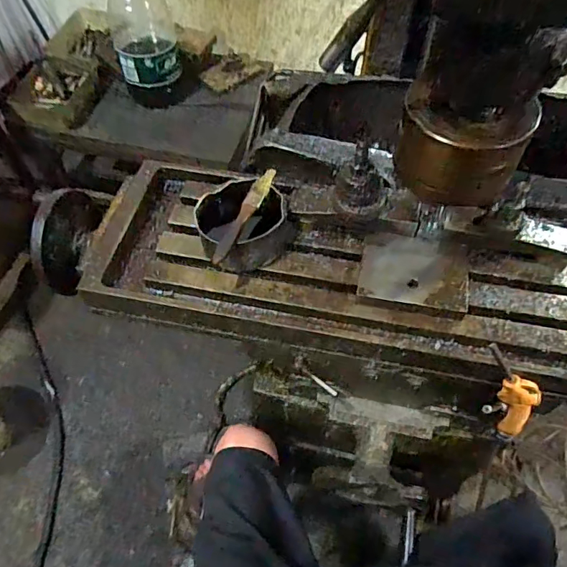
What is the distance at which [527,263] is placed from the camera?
0.58m

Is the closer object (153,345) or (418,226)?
(418,226)

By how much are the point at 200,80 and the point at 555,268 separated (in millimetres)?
1322

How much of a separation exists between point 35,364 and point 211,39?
1.21 meters

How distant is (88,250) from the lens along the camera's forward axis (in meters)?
0.62

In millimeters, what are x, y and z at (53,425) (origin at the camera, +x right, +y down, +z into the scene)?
(-691, 433, 1362)

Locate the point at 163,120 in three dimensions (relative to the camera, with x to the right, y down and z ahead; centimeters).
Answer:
(-38.9, -51.6, 158.8)

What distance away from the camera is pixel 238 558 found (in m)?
0.56

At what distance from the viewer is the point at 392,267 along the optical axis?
22.64 inches

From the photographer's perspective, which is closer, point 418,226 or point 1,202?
point 418,226

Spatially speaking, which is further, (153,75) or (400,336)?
(153,75)

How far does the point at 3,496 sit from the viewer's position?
1.25m

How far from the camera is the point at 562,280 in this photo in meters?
0.58

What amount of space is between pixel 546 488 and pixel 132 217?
128.4 cm

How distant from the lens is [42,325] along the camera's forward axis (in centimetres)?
159.9

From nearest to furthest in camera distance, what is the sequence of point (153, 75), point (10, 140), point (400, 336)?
point (400, 336), point (153, 75), point (10, 140)

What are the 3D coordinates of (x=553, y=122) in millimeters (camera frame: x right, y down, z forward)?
(428, -248, 766)

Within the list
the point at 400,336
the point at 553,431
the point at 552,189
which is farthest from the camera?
the point at 553,431

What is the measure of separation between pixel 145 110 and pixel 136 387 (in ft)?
2.90

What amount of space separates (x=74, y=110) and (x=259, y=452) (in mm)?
1280

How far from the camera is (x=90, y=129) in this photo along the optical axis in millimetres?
1525

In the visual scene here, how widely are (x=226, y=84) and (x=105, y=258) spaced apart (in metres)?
1.15

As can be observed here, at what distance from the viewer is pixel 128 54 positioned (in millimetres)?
1403
